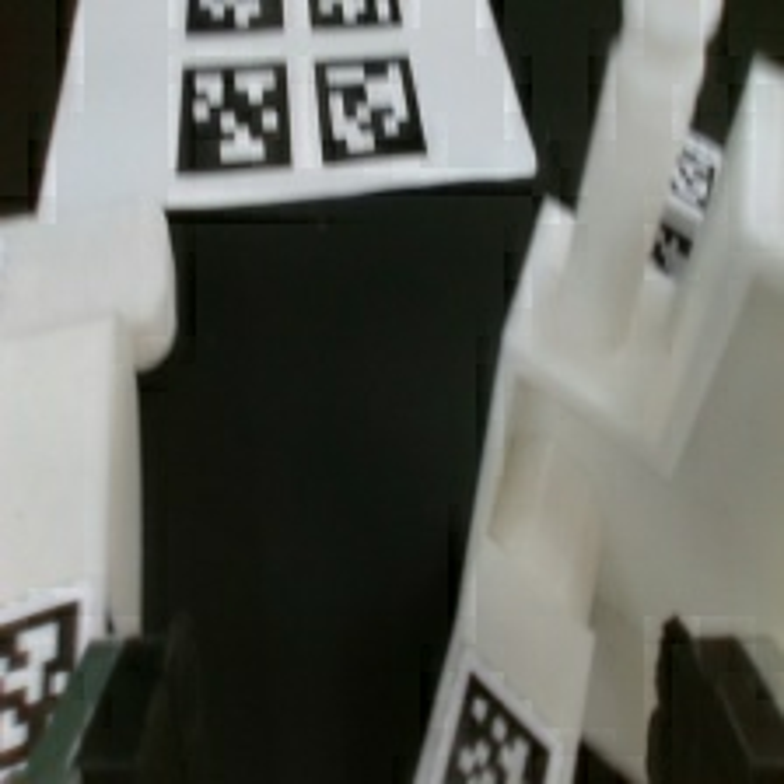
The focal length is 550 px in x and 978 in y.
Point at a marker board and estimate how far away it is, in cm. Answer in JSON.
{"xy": [299, 99], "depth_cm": 25.7}
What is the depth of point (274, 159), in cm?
23.9
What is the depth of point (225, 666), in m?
0.154
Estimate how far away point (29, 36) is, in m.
0.263
